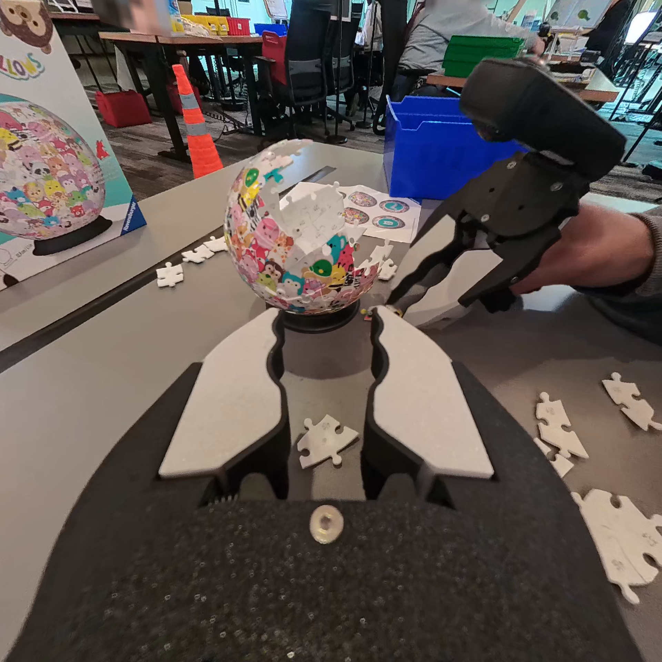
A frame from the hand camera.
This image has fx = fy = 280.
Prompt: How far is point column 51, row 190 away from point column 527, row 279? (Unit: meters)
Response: 0.450

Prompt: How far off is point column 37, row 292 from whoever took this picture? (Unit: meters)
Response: 0.271

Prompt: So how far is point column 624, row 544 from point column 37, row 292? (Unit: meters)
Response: 0.481

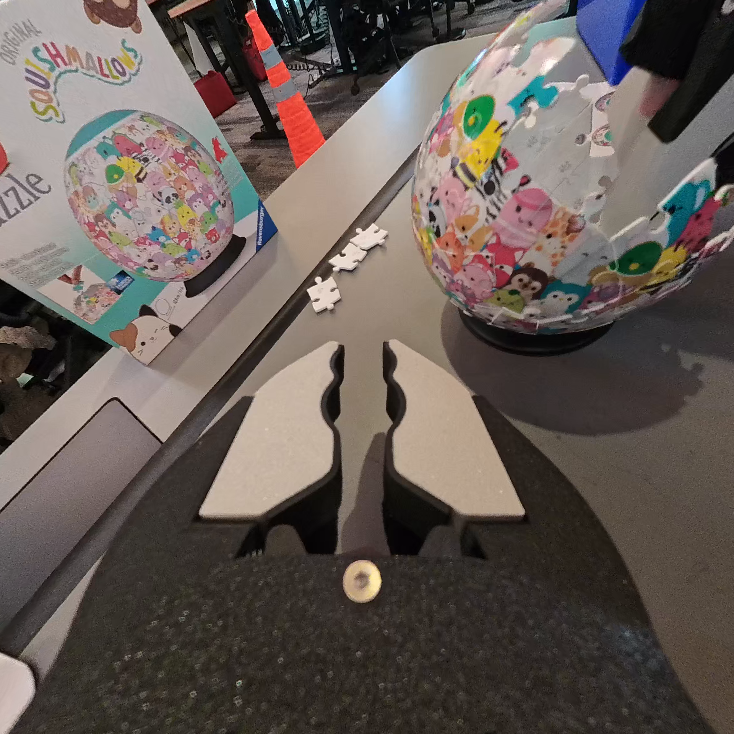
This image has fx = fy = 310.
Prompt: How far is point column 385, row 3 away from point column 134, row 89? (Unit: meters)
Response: 2.698

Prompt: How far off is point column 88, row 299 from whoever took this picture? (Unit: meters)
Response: 0.229

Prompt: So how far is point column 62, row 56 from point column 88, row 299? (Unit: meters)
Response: 0.144

